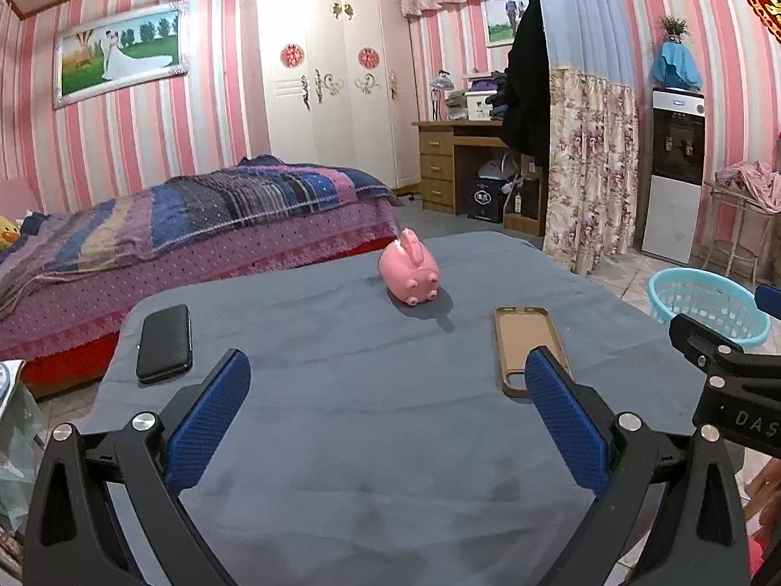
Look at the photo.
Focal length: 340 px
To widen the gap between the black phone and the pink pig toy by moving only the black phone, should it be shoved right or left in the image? Left.
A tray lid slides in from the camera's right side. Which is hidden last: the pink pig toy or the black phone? The black phone.
